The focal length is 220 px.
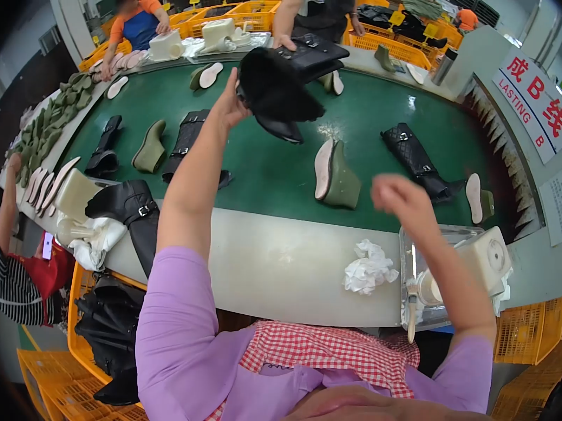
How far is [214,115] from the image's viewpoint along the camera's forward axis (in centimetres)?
39.4

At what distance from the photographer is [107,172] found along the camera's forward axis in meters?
0.670

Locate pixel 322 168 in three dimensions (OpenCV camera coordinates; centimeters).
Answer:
(11.9, -12.0, 61.1)

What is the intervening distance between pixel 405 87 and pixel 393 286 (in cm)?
112.1

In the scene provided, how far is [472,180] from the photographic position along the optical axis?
0.592 meters

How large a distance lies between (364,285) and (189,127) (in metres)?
0.716

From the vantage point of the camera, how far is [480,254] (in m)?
0.319

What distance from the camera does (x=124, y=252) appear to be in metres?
0.500

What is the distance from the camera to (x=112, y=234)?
0.480 metres

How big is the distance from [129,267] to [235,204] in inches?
14.59

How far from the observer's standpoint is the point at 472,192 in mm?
585

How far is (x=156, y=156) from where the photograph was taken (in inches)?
25.51

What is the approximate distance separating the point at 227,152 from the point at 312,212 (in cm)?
34.7

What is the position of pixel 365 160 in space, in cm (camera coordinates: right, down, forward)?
(26.7, -15.9, 64.2)

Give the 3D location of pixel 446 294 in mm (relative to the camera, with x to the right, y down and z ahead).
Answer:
(269, 140, 258)

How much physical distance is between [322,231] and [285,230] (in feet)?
0.299

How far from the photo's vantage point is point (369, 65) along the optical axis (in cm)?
89.6

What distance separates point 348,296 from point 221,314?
0.384 metres
